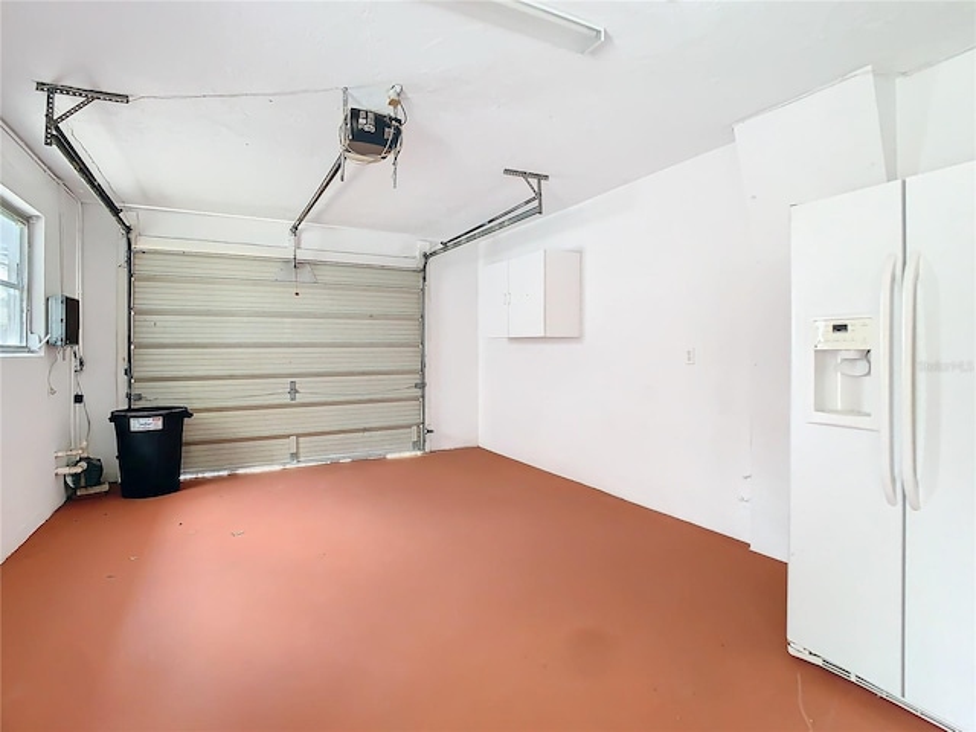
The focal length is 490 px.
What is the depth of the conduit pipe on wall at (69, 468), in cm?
396.5
